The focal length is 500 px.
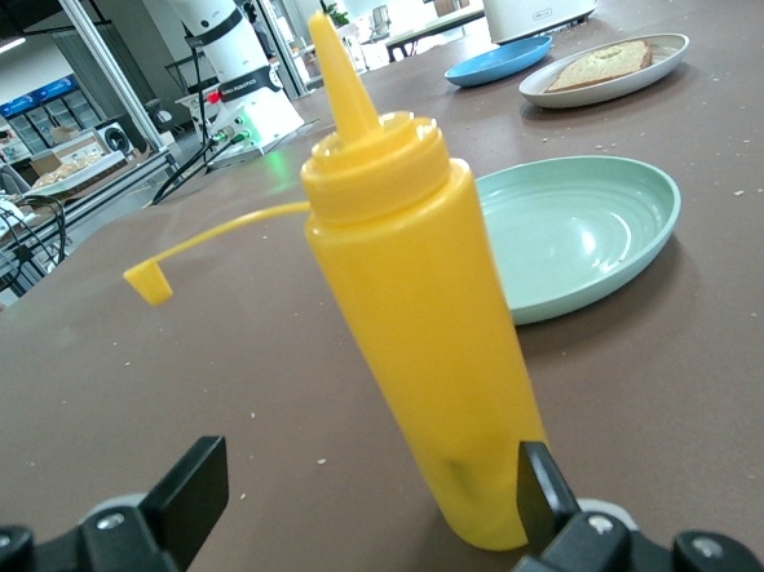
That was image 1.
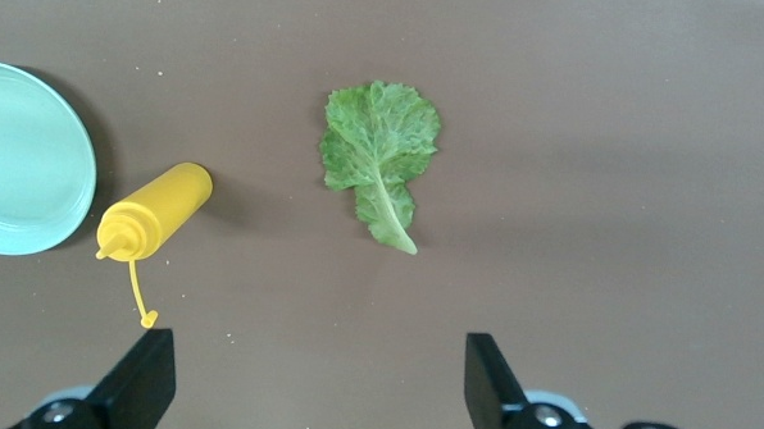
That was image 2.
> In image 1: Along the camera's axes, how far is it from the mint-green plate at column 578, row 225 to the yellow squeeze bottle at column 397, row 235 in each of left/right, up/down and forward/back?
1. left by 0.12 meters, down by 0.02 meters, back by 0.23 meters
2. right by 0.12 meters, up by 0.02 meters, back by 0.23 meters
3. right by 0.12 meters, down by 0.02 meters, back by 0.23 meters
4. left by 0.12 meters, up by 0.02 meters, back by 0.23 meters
1
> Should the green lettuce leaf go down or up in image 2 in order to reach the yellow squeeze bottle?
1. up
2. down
2
